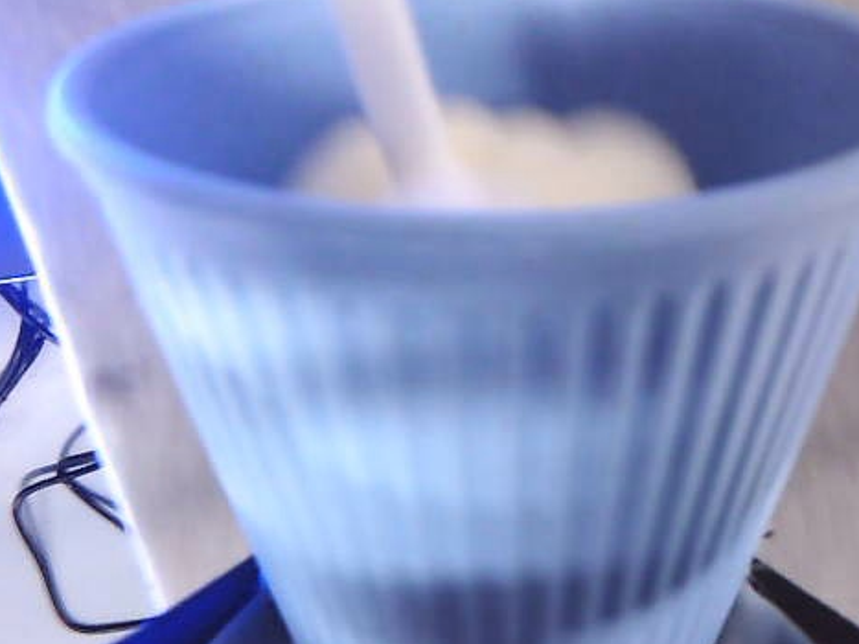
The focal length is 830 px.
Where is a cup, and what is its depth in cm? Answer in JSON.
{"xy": [512, 440], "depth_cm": 6.8}
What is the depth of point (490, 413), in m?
0.066
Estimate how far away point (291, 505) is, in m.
0.079
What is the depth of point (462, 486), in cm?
7.1
